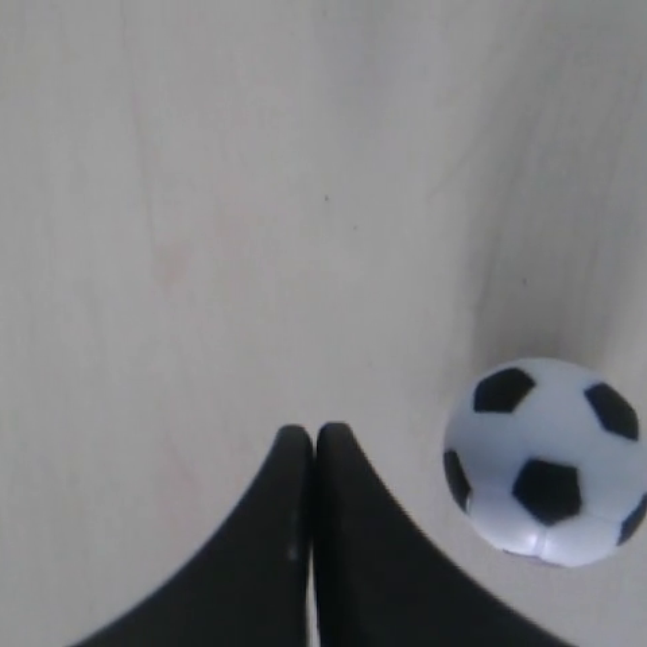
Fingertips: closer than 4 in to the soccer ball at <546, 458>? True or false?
True
